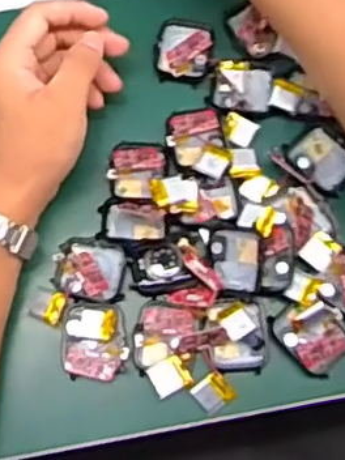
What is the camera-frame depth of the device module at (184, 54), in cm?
51.0
